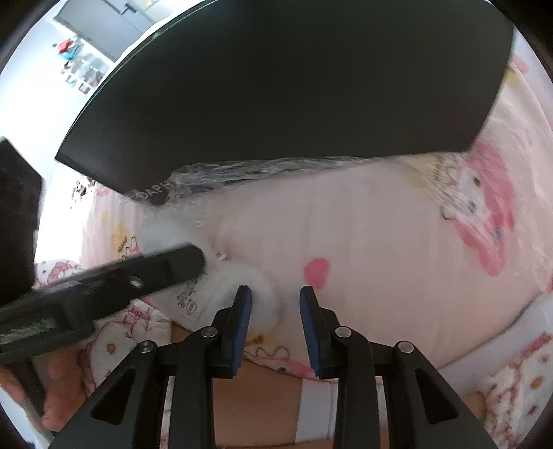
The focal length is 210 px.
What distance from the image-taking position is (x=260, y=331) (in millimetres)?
147

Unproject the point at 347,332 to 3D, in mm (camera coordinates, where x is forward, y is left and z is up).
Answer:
(78, -30, -40)

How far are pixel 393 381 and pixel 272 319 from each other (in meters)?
0.103

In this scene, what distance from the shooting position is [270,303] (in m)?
0.148

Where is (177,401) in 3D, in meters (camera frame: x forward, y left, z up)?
(0.044, 0.029, -0.050)

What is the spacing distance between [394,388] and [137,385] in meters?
0.089

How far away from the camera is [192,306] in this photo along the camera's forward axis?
0.465 ft

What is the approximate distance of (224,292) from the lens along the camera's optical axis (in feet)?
0.467

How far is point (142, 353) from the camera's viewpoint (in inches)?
2.40

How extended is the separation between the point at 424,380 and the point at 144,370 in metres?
0.099

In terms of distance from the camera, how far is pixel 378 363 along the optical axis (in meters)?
0.063

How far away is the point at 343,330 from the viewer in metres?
0.081

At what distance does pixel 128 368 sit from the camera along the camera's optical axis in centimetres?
5.2

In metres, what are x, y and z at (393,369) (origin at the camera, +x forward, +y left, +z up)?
(0.061, -0.045, -0.051)

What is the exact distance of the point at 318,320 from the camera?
0.292ft
